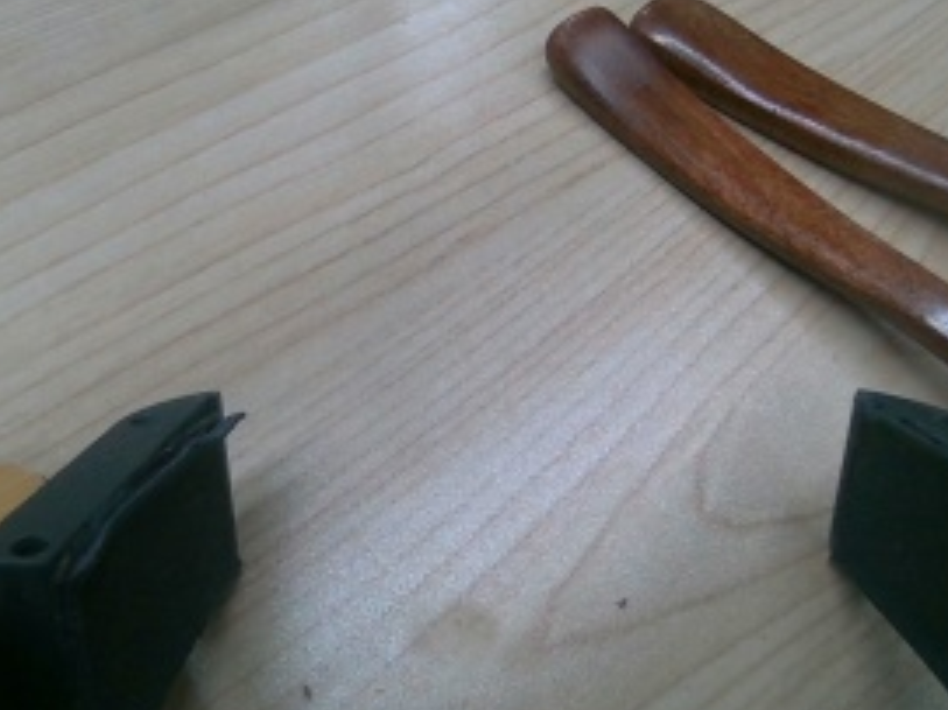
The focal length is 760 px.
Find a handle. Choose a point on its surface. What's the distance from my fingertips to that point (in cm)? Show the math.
Where the fingertips would meet: at (519, 442), depth ≈ 11.4 cm
Handle: at (736, 68), depth ≈ 13.5 cm
Forward = object depth − fingertip depth = 13.5 − 11.4 = 2.1 cm
Right of the fingertips ≈ 4.1 cm
Down from the fingertips ≈ -6.5 cm
Total distance = √(forward² + right² + down²) = √(2.1² + 4.1² + (-6.5)²) = 8.0 cm
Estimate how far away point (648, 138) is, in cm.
13.1
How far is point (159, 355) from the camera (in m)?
0.116
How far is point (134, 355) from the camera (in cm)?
11.6
